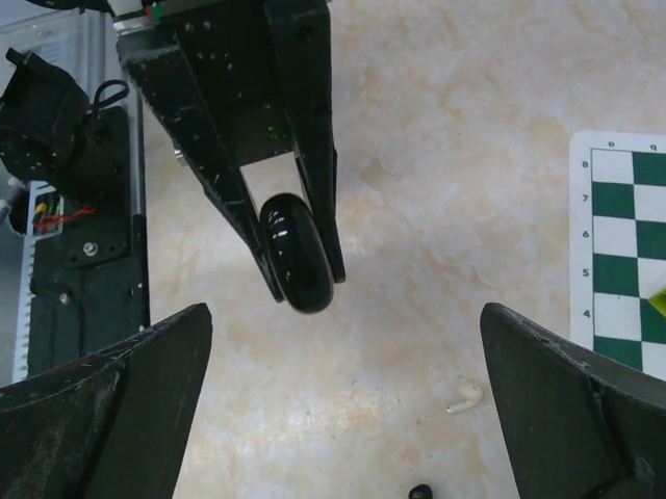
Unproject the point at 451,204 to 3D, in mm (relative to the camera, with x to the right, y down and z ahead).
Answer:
(114, -43, 428)

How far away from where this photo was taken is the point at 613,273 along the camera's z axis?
14.66 inches

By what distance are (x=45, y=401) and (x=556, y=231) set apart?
411 mm

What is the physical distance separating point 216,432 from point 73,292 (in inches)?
8.15

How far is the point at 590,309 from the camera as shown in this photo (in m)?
0.36

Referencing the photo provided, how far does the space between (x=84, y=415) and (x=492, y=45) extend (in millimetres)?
537

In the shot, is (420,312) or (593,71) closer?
(420,312)

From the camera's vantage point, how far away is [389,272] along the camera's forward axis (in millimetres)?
412

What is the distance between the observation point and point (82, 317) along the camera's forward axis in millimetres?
444

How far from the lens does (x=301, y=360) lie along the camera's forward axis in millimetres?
395

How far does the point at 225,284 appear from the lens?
438mm

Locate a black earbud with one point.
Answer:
[421,491]

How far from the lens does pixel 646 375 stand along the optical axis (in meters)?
0.09

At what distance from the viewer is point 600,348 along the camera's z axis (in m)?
0.35

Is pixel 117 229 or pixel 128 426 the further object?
pixel 117 229

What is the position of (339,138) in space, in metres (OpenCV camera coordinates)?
(0.008, -0.118, 0.481)

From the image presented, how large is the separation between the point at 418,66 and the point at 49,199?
437mm
